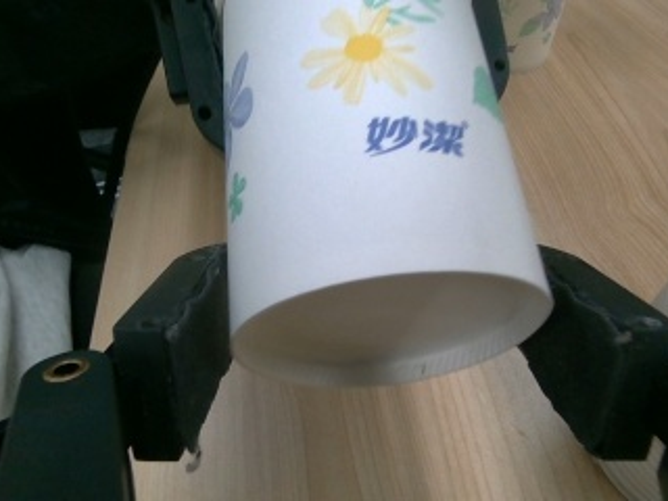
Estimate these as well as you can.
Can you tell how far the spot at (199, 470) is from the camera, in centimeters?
about 20.3 centimeters
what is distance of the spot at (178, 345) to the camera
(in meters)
about 0.068 meters
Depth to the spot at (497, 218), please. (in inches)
about 2.6 inches
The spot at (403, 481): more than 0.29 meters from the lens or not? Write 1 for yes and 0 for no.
0
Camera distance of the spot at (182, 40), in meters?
about 0.113 meters
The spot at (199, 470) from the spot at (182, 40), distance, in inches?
about 7.0 inches
